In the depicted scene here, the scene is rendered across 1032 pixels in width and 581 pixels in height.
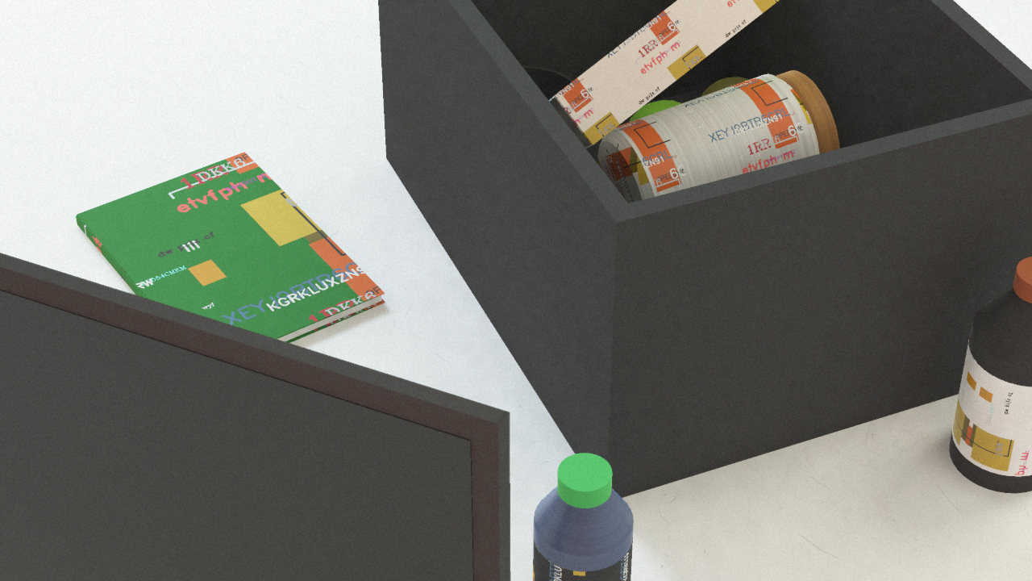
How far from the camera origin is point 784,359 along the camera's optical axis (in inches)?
48.72

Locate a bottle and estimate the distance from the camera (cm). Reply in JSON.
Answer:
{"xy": [583, 525], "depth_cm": 109.9}

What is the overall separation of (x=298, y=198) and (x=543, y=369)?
0.290m

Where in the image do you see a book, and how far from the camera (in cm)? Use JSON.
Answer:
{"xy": [230, 252], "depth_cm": 143.2}

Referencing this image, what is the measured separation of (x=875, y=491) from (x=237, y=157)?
0.558 metres

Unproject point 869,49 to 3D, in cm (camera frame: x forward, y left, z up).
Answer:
(138.3, -24.4, 16.6)

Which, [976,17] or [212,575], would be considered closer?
[212,575]

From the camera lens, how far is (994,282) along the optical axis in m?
1.274

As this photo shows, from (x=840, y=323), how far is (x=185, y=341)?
2.247 feet

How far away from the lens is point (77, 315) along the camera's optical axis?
2.095 ft

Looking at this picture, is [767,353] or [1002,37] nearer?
[767,353]

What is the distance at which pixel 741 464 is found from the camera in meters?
1.278

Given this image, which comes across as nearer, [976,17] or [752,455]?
[752,455]

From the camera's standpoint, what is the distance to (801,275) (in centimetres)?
119.8

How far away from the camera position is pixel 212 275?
1412mm

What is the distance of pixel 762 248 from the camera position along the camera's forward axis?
117.1 cm

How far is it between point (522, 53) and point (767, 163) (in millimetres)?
305

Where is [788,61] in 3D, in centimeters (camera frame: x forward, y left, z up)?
(150.2, -20.4, 17.1)

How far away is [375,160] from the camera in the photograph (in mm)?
1534
